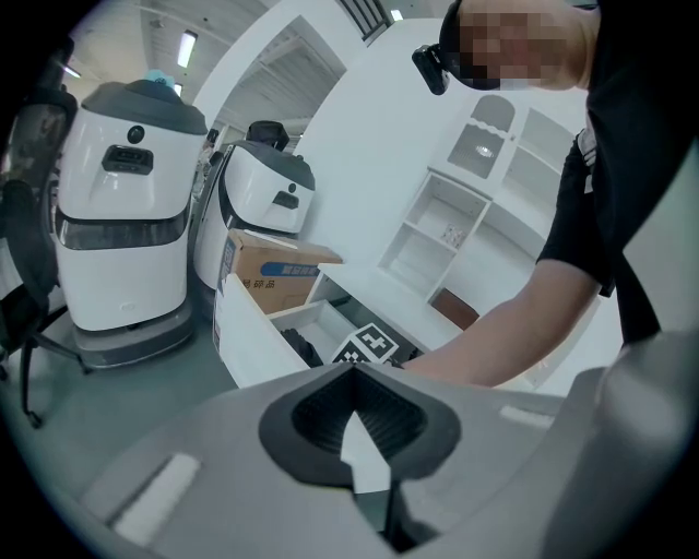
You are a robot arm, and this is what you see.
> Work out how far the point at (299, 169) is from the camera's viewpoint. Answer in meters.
0.768 m.
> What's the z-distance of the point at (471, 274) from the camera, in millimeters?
732 mm.
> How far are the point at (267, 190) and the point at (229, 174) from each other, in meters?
0.230 m.
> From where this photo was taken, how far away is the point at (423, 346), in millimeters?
321 mm.
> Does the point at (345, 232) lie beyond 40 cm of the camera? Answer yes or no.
Yes.
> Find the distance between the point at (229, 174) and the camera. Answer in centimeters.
63.5 cm.
